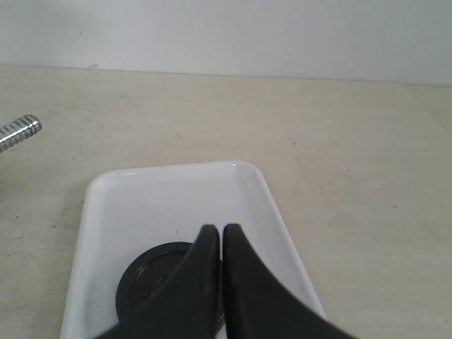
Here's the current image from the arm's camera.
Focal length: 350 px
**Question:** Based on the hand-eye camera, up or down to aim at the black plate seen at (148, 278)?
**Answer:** down

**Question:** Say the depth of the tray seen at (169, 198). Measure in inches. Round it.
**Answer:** 15

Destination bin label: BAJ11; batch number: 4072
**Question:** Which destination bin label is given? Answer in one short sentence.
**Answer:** The destination bin label is BAJ11.

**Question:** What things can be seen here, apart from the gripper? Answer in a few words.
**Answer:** White tray, black round object, ridged metallic object, table

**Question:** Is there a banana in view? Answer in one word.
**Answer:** No

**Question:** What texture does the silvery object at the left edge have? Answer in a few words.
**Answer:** Ridged, with close-set rings

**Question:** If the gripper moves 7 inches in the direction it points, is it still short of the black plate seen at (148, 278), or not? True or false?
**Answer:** false

